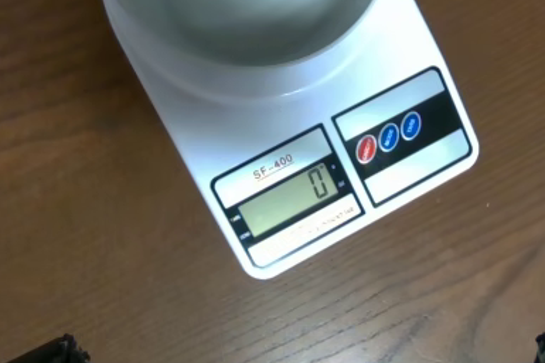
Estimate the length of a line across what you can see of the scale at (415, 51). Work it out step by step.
Physical size ≈ 15.1 cm
Opposite edges: (170, 136), (415, 4)
Apparent size = √((415 − 170)² + (136 − 4)²) = 278 px
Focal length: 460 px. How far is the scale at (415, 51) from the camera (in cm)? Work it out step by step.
Depth = focal length × physical size / apparent size = 460 × 15.1 / 278 = 25.0 cm
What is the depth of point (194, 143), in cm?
23.6
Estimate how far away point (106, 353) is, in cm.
25.1
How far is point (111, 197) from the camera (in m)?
0.252
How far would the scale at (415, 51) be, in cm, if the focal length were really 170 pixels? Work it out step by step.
Depth = focal length × physical size / apparent size = 170 × 15.1 / 278 = 9.2 cm
